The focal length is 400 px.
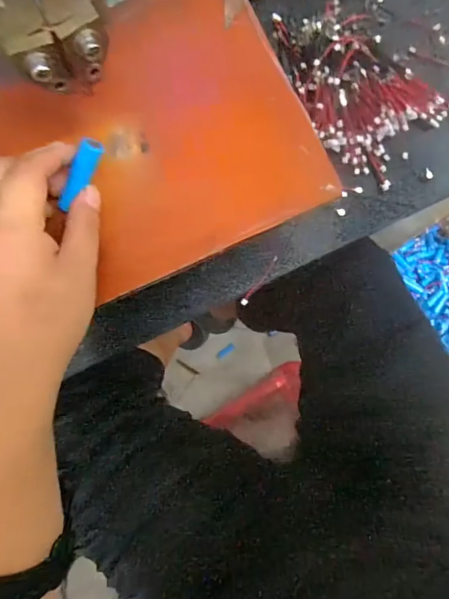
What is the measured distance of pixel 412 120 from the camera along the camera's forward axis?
14.74 inches

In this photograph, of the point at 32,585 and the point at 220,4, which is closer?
the point at 32,585

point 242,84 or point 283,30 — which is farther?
point 283,30

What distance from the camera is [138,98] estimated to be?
284 millimetres

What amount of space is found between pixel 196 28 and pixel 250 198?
129mm

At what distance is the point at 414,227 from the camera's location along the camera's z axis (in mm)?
1040

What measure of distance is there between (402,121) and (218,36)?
0.19 metres

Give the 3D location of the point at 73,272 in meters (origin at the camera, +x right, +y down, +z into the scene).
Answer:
(-0.086, -0.015, 0.228)

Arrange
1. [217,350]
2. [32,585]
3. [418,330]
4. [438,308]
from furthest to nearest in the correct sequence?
[217,350] > [438,308] > [418,330] > [32,585]

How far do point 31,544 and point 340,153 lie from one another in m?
0.39

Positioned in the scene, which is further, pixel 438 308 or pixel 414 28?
pixel 438 308

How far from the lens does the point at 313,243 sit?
383 mm

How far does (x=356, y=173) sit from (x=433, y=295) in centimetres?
58.0

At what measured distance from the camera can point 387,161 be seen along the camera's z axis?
1.261 ft

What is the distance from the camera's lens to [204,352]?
1.06m

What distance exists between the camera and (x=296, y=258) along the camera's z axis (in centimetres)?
38.1

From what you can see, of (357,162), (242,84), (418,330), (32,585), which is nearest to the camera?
(32,585)

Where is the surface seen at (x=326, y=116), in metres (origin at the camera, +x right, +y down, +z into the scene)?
(0.095, -0.171, 0.376)

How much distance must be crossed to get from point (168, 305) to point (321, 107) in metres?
0.23

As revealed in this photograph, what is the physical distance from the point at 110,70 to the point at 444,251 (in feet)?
2.82

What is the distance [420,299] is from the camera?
0.85 meters

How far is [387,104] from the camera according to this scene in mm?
374

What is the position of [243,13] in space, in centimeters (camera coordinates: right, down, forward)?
(1.4, -20.5, 28.7)
